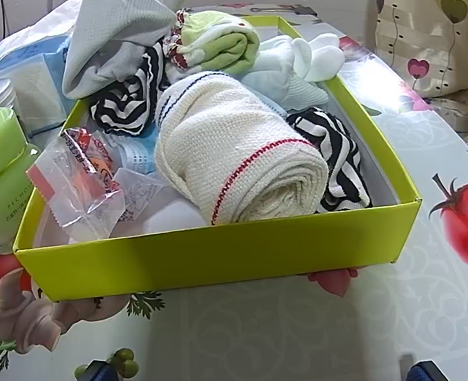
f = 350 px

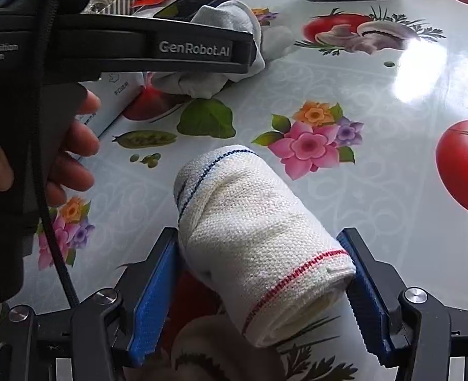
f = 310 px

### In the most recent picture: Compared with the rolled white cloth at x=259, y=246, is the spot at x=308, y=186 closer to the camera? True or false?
False

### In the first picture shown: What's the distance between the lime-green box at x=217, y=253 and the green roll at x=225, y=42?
~12.1 centimeters

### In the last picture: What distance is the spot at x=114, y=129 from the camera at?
~23.1 centimeters

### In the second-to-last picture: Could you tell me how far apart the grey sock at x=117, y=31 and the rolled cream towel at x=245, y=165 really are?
~13.0 centimeters

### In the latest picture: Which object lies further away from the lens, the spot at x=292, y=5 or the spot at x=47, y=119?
The spot at x=292, y=5

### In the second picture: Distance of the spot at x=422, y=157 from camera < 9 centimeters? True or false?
False

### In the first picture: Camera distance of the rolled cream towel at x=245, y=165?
~10.5 centimeters

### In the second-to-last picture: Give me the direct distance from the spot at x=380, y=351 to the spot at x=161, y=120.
~12.1 centimeters

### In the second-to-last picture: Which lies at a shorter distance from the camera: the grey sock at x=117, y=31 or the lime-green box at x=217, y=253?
The lime-green box

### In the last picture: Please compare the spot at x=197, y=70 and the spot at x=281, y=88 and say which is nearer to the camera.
The spot at x=197, y=70

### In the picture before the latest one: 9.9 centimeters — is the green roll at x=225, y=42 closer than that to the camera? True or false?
False

